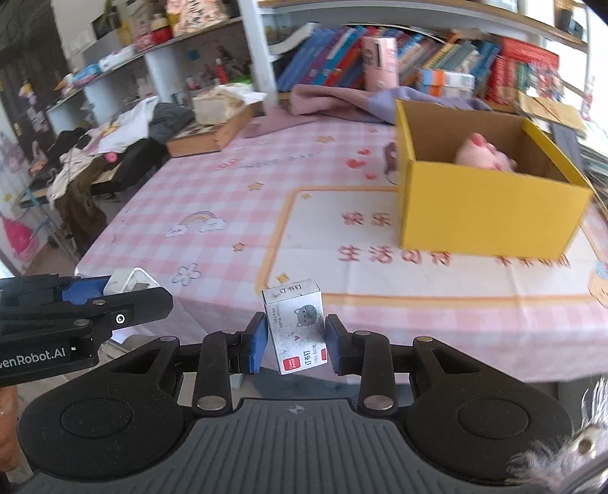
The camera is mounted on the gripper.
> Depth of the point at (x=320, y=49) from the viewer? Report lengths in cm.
about 62.9 centimetres
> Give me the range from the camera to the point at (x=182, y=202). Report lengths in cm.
about 47.4 centimetres
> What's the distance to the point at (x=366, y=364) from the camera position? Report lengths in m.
about 0.074 metres
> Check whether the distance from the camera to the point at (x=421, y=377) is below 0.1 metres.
yes
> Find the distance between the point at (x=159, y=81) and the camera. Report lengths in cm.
about 77.0 centimetres
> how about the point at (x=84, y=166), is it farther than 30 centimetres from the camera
yes
